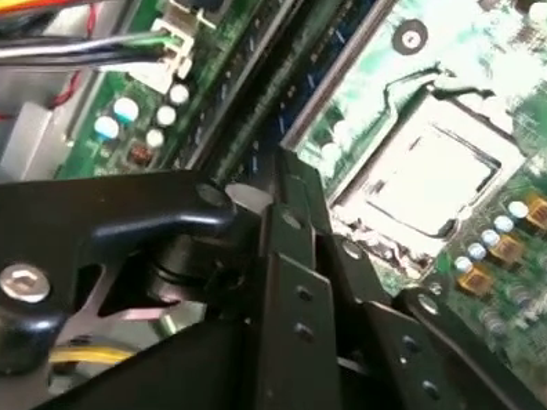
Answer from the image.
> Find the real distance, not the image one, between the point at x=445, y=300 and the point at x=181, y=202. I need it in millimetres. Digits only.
158
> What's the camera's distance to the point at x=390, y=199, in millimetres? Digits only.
203
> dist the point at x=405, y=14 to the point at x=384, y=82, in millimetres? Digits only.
22
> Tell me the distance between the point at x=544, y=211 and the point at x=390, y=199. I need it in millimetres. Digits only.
61
